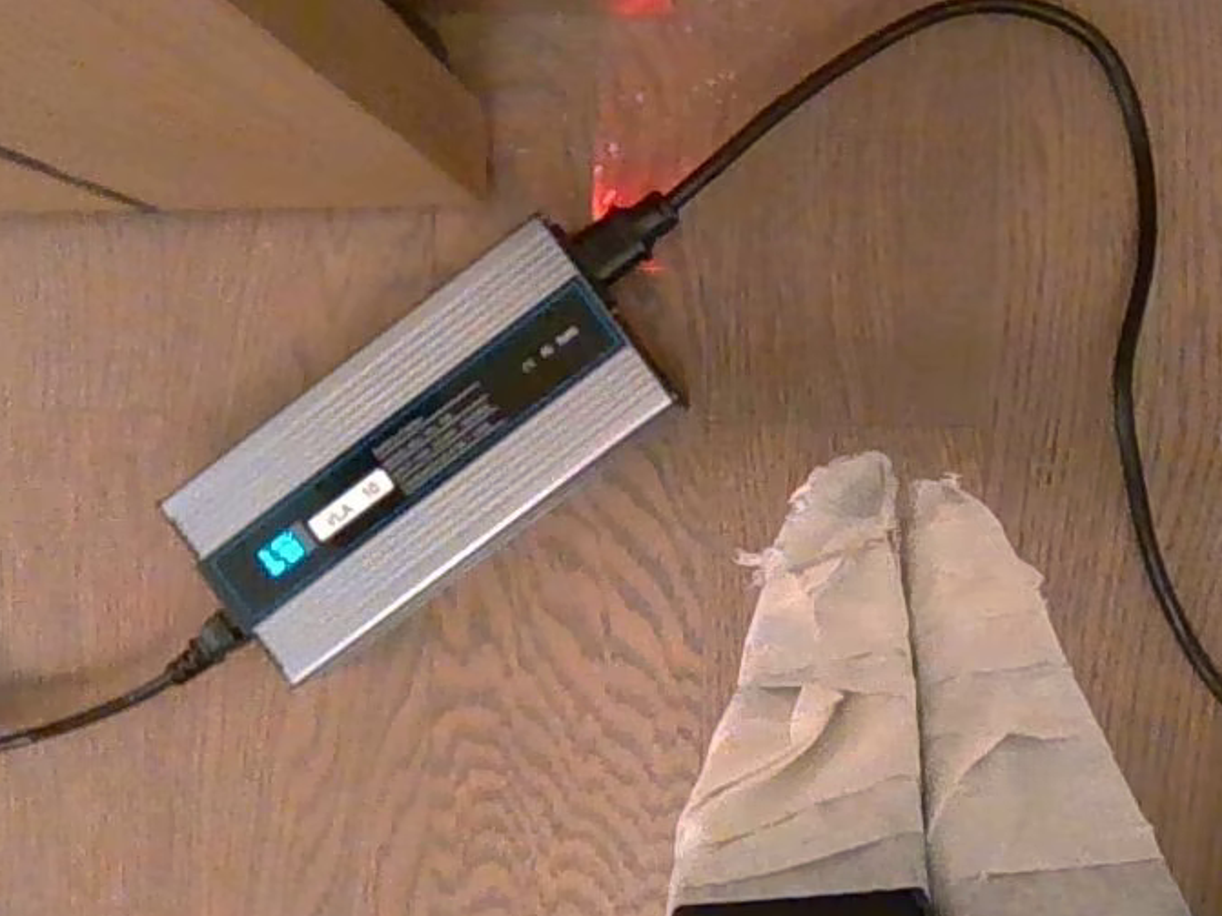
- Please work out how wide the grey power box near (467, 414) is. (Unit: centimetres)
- About 10.2cm.
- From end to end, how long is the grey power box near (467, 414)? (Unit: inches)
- About 8.4in.
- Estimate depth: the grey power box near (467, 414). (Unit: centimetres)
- About 50.8cm.
